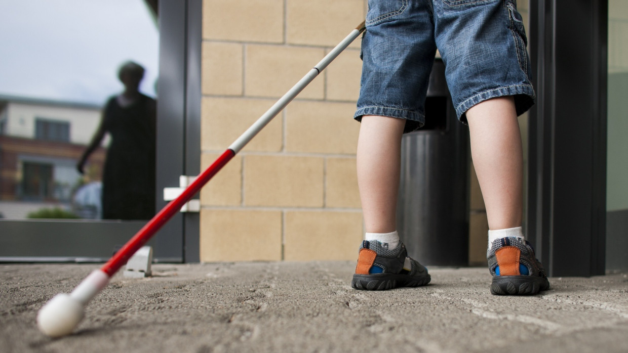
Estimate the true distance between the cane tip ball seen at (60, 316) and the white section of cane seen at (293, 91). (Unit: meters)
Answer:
Roughly 0.479 m.
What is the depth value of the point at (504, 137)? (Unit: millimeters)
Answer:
Roughly 780 mm.
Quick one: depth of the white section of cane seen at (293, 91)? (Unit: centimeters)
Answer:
Roughly 85.0 cm.
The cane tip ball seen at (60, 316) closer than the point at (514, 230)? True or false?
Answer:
True.
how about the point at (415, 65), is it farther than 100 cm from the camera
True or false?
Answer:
False.
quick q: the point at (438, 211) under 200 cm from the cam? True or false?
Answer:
True.
